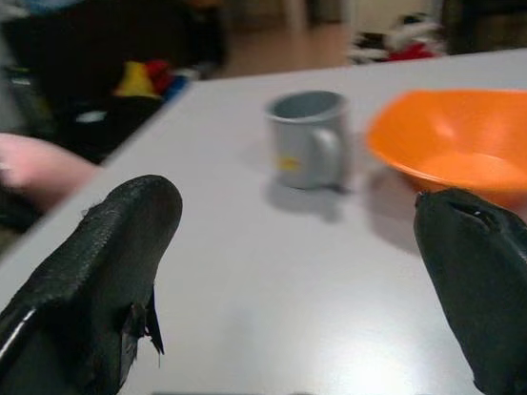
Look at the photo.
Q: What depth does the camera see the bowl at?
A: 39.4cm
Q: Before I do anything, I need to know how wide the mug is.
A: 6.8cm
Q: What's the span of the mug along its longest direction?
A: 10.7cm
